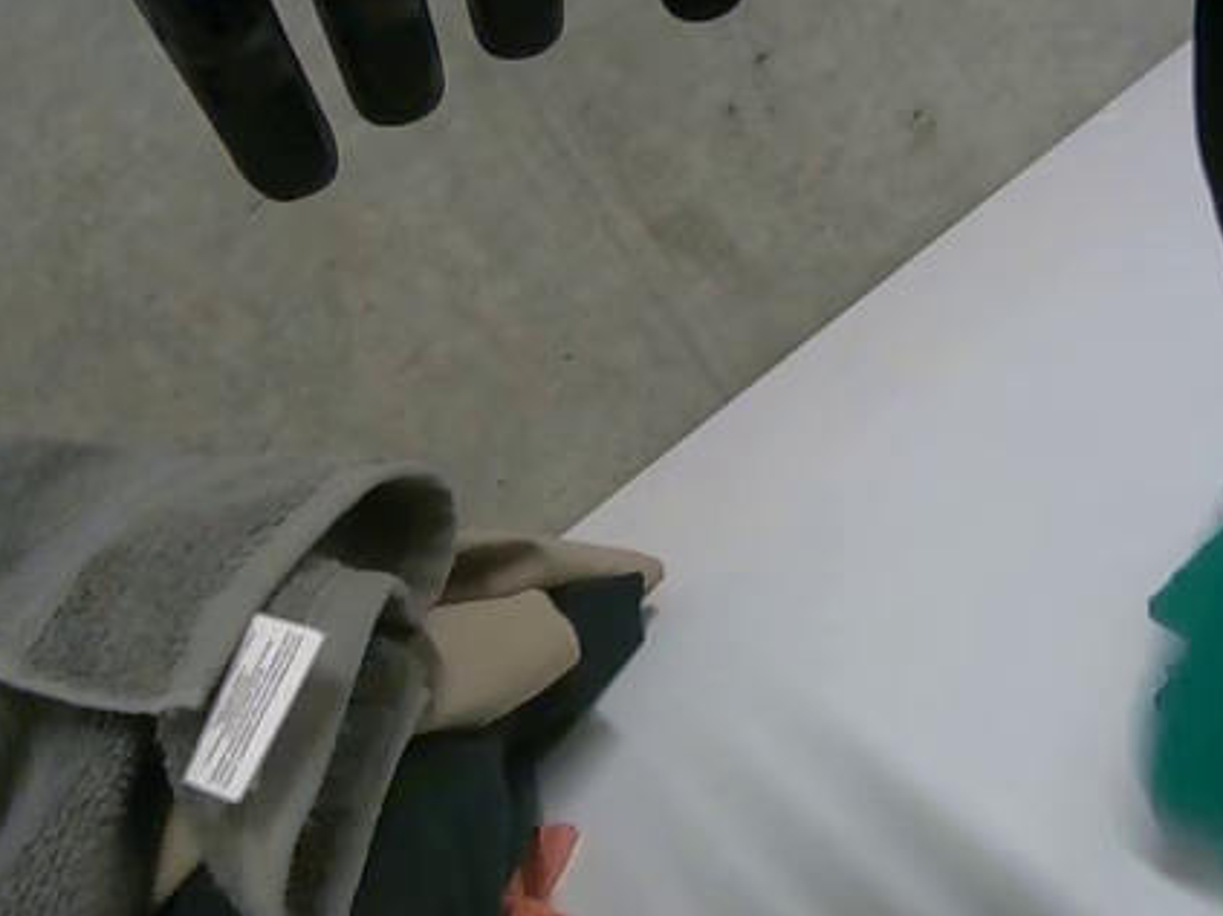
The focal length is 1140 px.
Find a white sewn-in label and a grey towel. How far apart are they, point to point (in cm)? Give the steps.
White sewn-in label: at (276, 657), depth ≈ 29.3 cm
Grey towel: at (30, 608), depth ≈ 33.2 cm
Gap across the image ≈ 8.9 cm
Depth gap = 33.2 − 29.3 = 3.9 cm
Total distance = √(gap across the image² + depth gap²) = √(8.9² + 3.9²) = 9.7 cm
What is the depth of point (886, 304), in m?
0.723
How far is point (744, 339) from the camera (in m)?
0.748
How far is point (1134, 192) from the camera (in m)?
0.630
